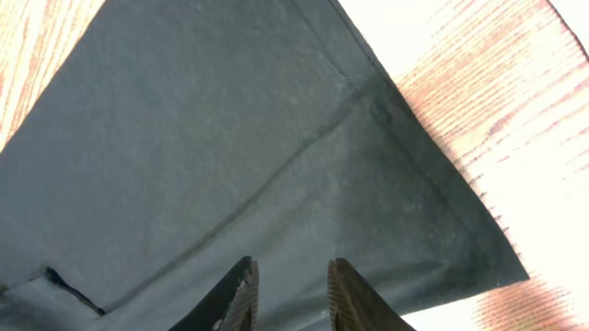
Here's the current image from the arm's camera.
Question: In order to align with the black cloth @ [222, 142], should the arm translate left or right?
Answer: left

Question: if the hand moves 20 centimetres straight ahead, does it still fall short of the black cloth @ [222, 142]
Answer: no

